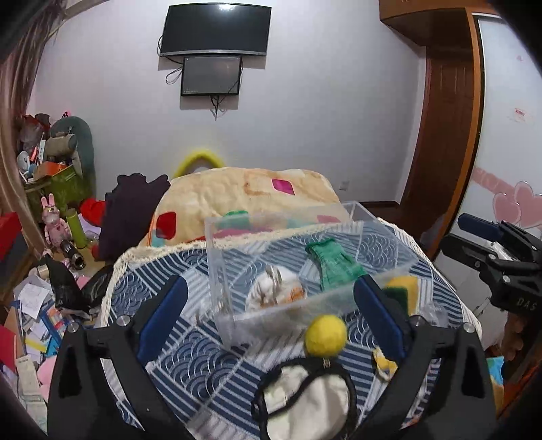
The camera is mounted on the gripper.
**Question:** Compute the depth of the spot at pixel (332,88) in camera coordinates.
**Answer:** 1.383 m.

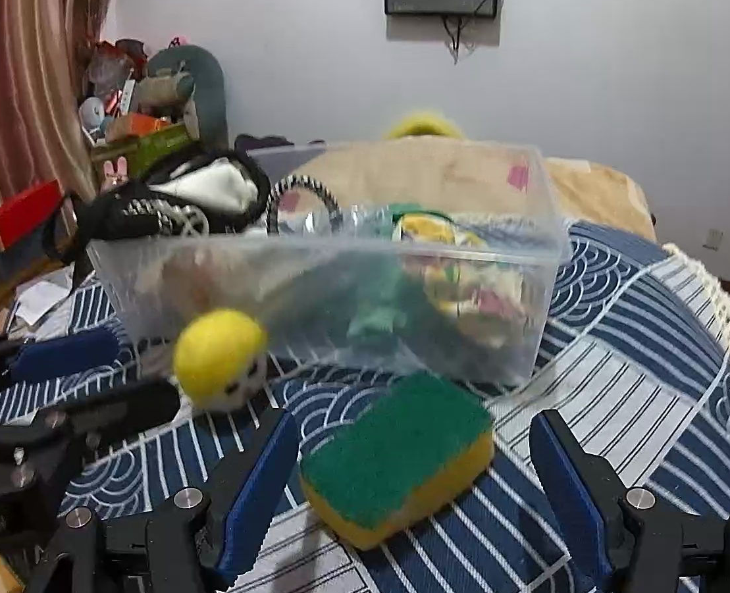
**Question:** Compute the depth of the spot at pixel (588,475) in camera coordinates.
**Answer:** 0.074 m.

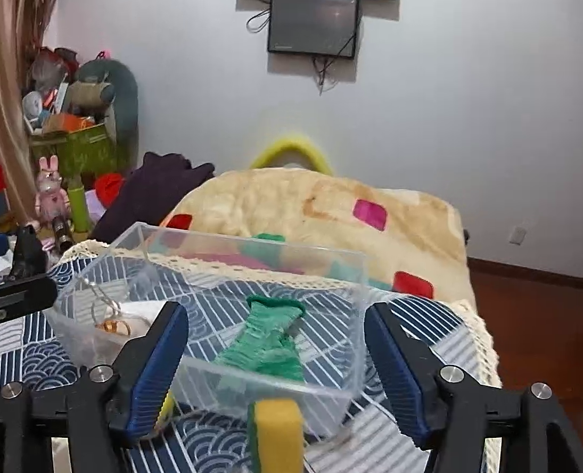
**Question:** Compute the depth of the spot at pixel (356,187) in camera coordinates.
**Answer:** 0.847 m.

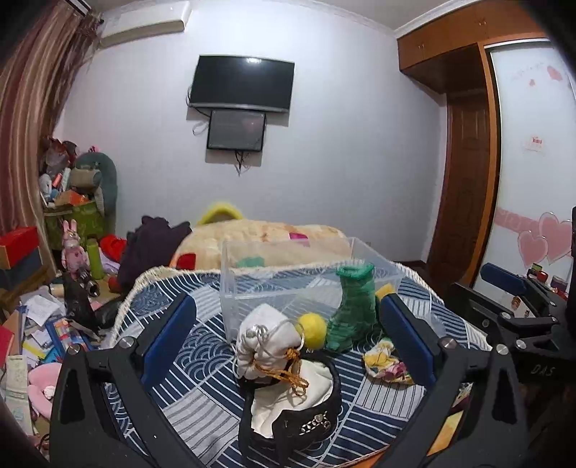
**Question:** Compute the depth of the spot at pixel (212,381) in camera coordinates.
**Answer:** 0.190 m.

